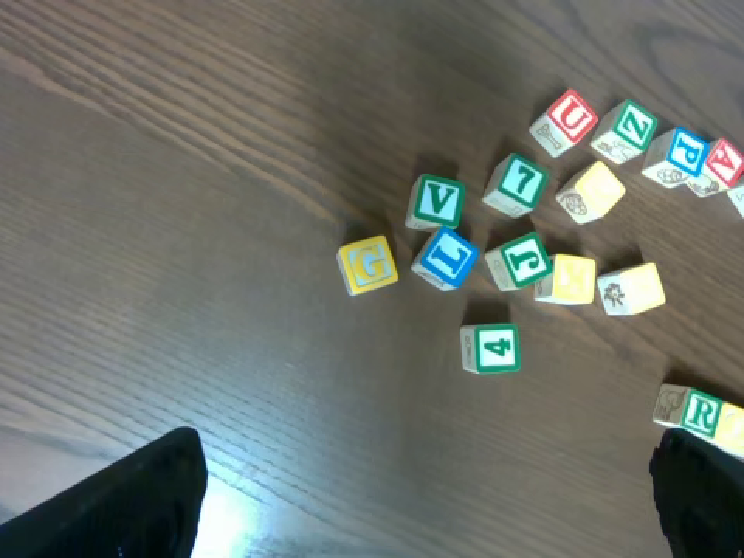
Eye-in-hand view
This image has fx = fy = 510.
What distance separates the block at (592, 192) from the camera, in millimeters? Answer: Somewhere near 349 millimeters.
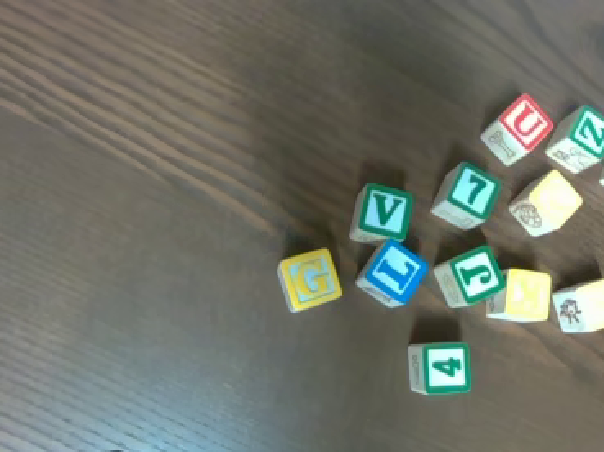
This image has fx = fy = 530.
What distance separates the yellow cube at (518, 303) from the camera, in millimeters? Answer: Somewhere near 338 millimeters.
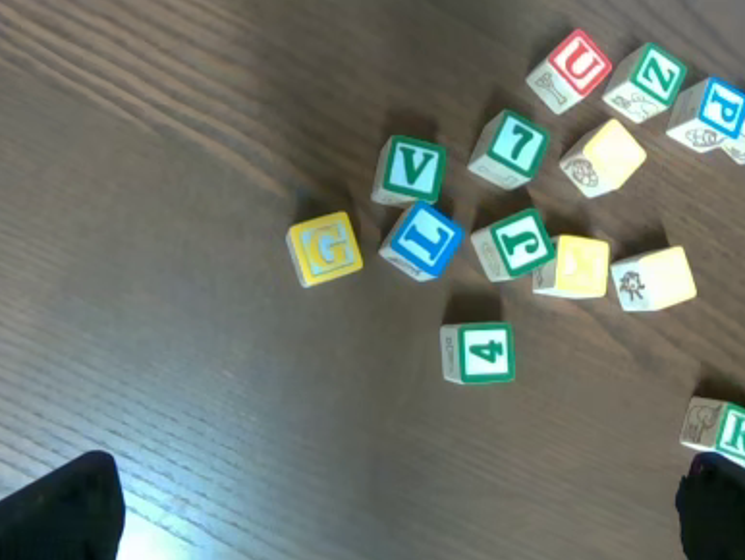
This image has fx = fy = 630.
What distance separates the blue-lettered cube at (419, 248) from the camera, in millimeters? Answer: Somewhere near 320 millimeters.
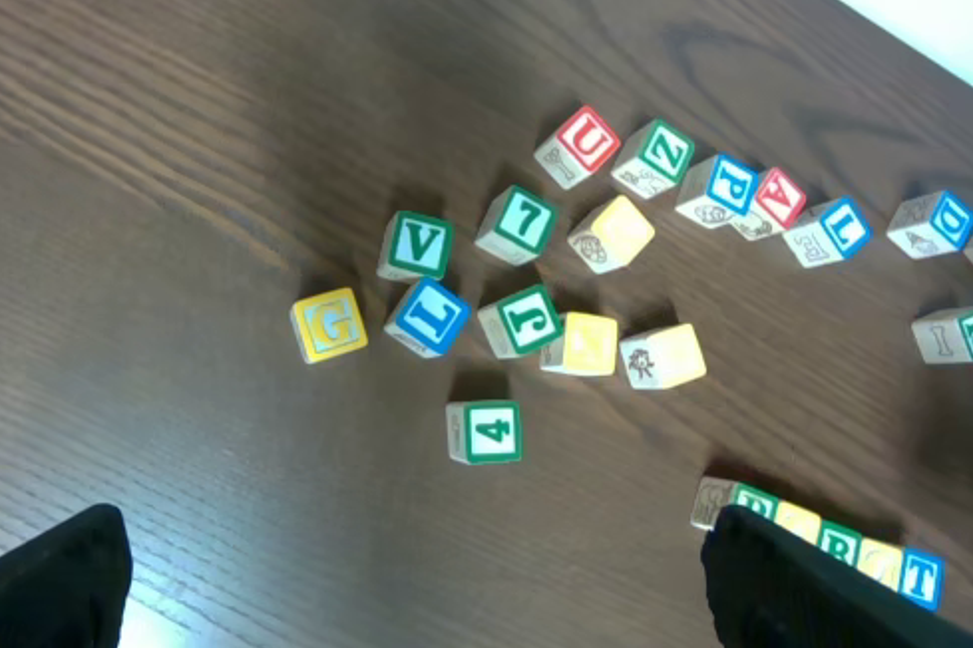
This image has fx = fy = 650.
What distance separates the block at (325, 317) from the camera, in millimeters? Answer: Somewhere near 313 millimeters.
